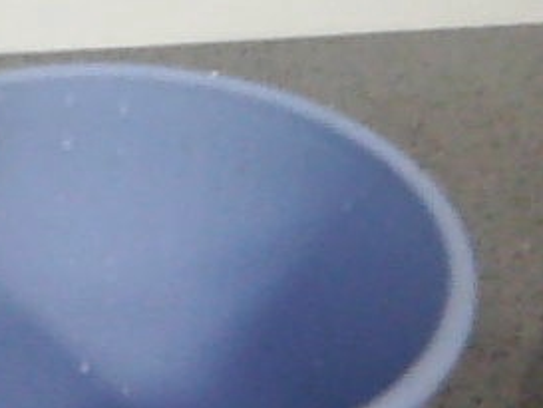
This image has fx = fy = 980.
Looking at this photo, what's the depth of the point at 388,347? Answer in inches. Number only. 4.9
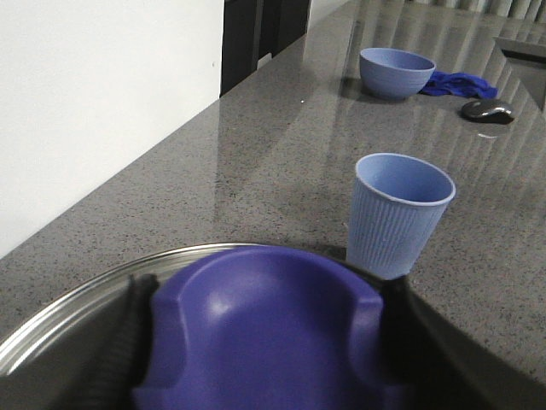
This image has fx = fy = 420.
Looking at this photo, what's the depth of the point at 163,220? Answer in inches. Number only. 17.0
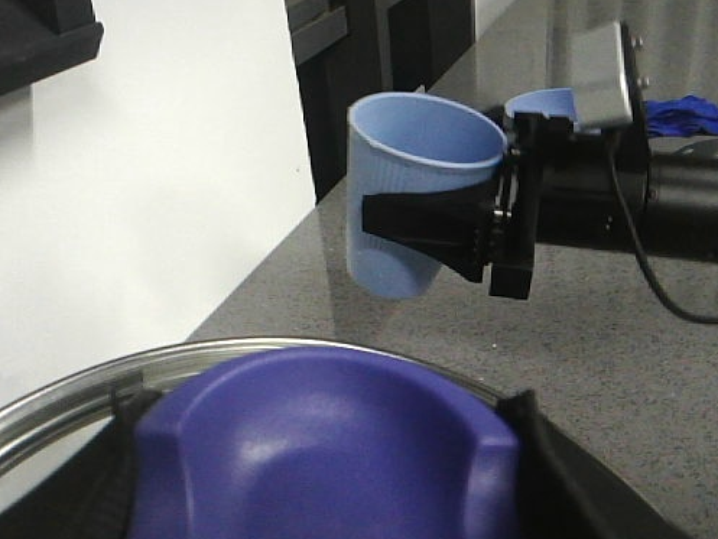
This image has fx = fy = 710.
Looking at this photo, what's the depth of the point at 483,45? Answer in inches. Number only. 59.3
